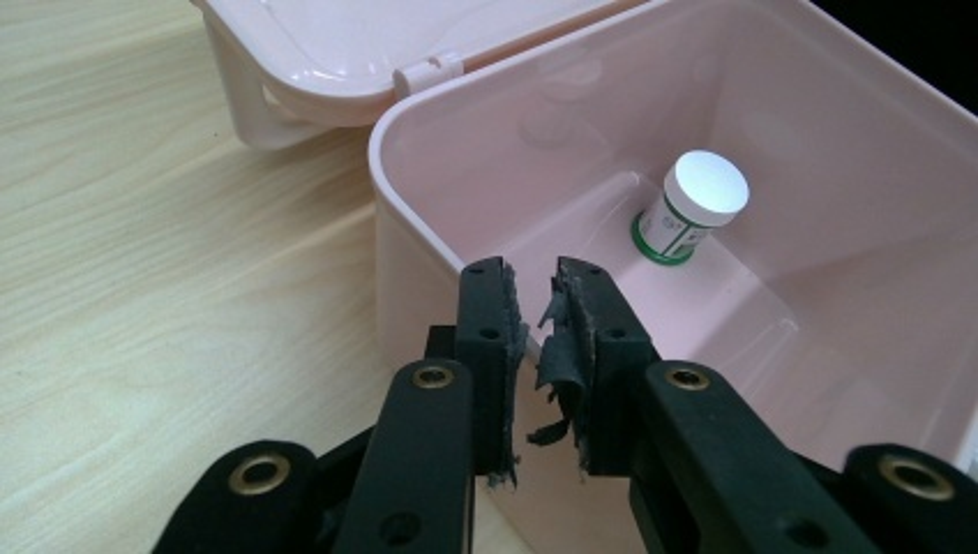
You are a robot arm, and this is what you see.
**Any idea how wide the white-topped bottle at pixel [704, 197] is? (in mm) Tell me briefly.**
The true width of the white-topped bottle at pixel [704, 197] is 33mm.

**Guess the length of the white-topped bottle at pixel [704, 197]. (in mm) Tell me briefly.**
Lengthwise, the white-topped bottle at pixel [704, 197] comes in at around 63mm.

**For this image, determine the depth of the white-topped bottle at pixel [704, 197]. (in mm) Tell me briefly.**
The camera sees the white-topped bottle at pixel [704, 197] at a depth of 246mm.

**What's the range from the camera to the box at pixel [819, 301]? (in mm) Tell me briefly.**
The box at pixel [819, 301] appears at a camera distance of 273mm.

